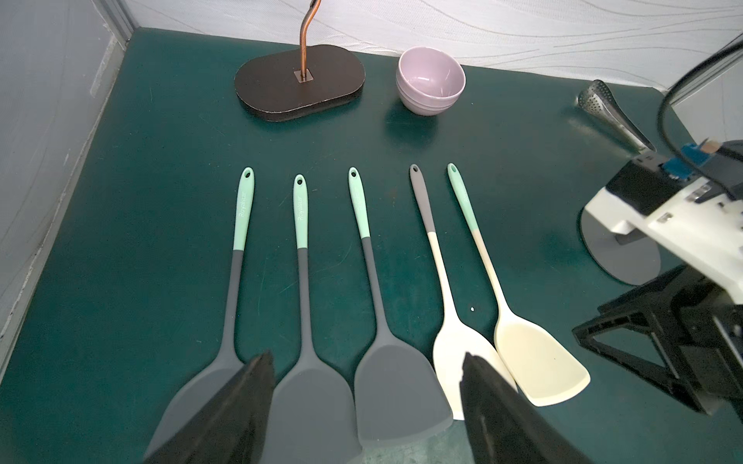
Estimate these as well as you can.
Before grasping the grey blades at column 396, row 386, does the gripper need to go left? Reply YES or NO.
NO.

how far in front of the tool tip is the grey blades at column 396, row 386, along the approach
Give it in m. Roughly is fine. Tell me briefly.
About 0.12 m.

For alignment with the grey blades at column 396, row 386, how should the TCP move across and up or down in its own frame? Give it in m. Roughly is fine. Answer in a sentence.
It's 0.03 m right and 0.19 m down in the gripper's frame.

